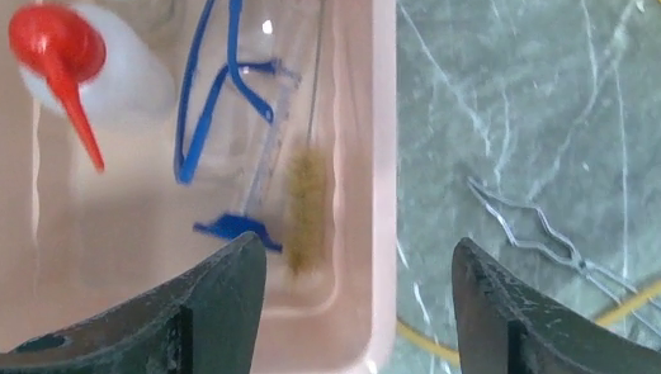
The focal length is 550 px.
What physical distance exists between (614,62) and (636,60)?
0.065ft

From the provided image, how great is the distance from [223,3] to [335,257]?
0.191 meters

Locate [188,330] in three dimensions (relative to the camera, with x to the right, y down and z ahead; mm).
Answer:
(-23, 23, 91)

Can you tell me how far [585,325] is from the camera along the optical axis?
84 mm

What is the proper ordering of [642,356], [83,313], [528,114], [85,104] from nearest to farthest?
1. [642,356]
2. [85,104]
3. [83,313]
4. [528,114]

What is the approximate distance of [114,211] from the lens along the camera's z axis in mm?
378

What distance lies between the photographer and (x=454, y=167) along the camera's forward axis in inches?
15.89

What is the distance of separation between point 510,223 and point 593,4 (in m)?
0.188

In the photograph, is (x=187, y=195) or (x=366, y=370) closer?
(x=366, y=370)

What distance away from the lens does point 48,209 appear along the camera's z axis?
35.2 cm

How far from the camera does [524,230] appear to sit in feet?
1.334

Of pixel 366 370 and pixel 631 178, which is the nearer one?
pixel 366 370

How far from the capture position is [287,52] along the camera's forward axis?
0.388m

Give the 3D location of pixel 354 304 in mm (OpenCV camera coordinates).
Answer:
(14, 63, 294)

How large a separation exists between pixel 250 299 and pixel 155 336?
0.053m

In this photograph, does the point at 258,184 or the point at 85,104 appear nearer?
the point at 85,104

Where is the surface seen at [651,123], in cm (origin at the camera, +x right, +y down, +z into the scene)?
(25.9, -5.1, 41.7)

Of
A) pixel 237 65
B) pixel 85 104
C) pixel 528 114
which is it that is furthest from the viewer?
pixel 528 114

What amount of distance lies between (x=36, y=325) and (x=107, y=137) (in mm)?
127

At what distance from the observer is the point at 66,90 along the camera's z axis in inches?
9.64

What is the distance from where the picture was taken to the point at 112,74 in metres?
0.281

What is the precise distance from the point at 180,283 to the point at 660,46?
45.0 centimetres

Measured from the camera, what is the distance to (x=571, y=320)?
0.283 feet
